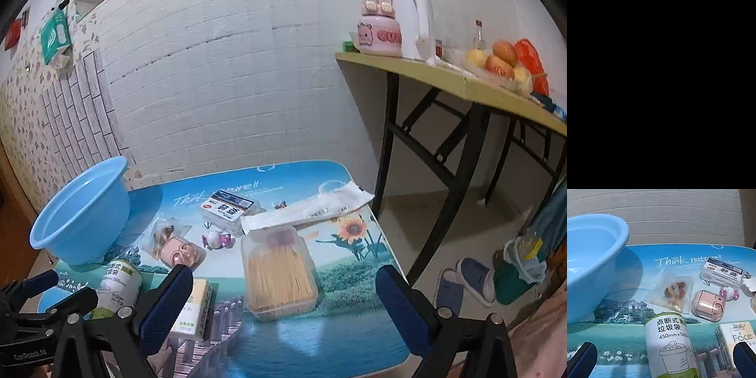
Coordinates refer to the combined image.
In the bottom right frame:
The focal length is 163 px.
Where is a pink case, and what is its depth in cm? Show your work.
Location: (706, 306)
Edge pixels: (692, 300), (724, 311)
Apparent size = sqrt((724 - 692)**2 + (311 - 300)**2) = 34 px
Physical size ~ 4.8 cm
Distance = focal length * physical size / apparent size = 163 * 4.8 / 34 = 23.0 cm
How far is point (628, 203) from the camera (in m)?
0.649
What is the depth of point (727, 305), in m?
0.252
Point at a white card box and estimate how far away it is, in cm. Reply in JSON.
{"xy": [721, 273], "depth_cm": 26.8}
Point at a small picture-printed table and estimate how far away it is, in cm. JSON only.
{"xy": [618, 371], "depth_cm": 16.9}
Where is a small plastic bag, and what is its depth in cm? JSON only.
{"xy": [671, 292], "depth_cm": 24.8}
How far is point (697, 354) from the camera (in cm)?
19.0
